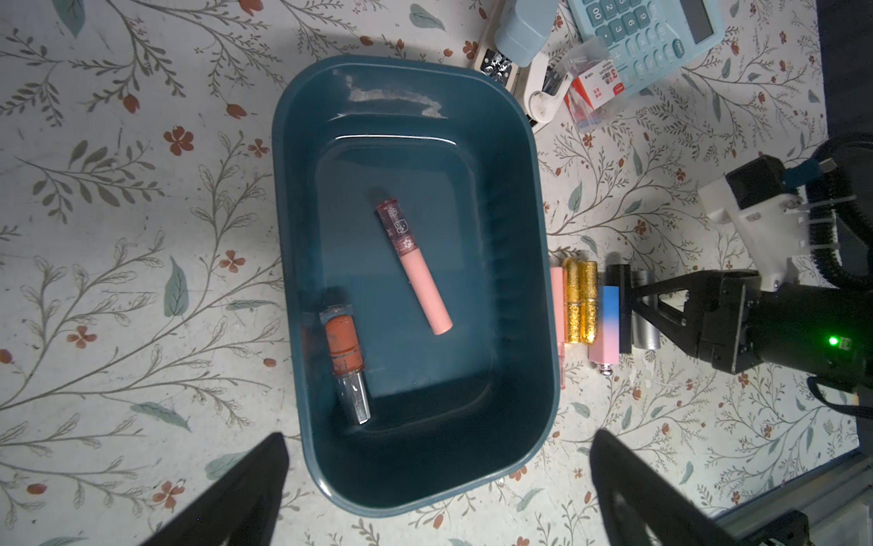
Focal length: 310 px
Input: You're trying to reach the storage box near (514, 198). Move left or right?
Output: Looks like right.
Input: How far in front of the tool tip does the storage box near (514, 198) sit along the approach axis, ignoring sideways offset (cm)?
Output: Around 17.1 cm forward.
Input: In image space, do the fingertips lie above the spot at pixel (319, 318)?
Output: No.
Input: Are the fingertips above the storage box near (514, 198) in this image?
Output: No.
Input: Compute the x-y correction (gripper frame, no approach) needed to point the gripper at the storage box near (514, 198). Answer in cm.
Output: You'd move 6.0 cm right and 3.0 cm up.
